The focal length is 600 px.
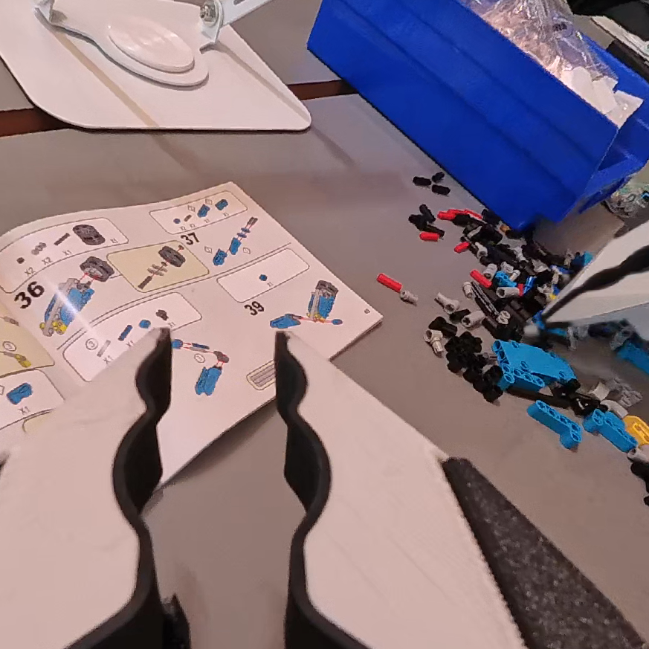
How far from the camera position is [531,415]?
370 mm

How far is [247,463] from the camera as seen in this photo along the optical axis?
0.244m

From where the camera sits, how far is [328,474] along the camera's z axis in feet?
0.300

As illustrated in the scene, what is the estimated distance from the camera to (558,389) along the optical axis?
39.6 cm

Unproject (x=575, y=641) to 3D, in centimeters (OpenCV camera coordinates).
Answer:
(2.8, 3.7, 6.9)

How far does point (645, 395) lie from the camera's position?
0.457 meters

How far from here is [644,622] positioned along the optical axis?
29.8 cm

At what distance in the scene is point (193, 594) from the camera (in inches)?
7.64

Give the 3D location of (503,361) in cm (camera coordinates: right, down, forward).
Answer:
(10.5, 2.8, 38.7)

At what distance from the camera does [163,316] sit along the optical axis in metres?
0.260

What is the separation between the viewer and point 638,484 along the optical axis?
37.8cm
